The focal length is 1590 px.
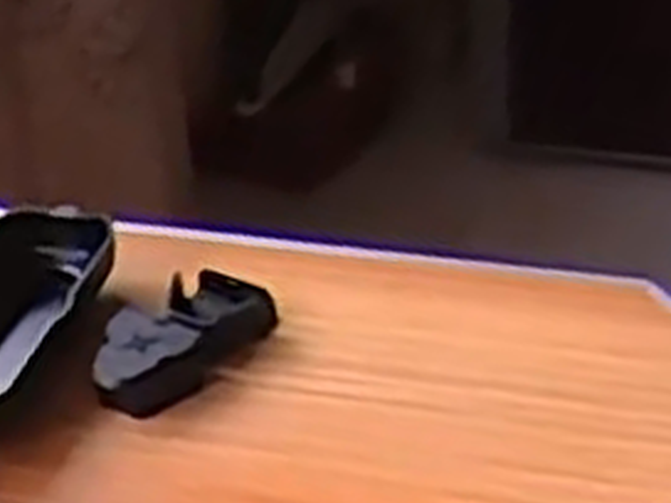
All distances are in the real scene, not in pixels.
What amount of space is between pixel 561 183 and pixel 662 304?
5.056 feet

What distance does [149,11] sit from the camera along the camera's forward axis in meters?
1.57

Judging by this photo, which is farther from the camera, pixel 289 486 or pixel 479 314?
pixel 479 314

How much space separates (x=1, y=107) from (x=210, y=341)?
47.17 inches

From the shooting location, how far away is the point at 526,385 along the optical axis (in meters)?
0.56

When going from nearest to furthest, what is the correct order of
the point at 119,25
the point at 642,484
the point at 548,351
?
the point at 642,484 < the point at 548,351 < the point at 119,25

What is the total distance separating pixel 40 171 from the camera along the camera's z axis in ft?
5.95

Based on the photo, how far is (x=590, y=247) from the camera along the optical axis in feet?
6.61

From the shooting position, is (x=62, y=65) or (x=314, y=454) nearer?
(x=314, y=454)

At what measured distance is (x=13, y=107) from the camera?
1.71 metres

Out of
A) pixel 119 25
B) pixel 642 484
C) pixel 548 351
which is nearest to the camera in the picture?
pixel 642 484

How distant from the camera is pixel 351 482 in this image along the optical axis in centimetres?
52.9

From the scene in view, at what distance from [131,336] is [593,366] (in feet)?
0.54

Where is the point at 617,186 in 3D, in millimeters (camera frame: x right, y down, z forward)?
(360, -83, 2041)

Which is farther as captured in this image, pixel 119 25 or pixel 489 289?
pixel 119 25

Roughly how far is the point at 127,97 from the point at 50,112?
0.09m

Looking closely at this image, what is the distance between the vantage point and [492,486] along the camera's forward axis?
0.52m

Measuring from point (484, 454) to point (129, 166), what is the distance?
1311mm

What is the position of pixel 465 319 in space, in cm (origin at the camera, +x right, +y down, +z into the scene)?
(4.8, 2.5, 59.1)

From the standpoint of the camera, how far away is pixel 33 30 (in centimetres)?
160.6

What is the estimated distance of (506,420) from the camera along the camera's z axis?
547 mm

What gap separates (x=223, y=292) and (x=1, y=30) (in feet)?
3.56

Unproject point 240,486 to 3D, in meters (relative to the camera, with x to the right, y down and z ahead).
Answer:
(-0.032, 0.078, 0.526)
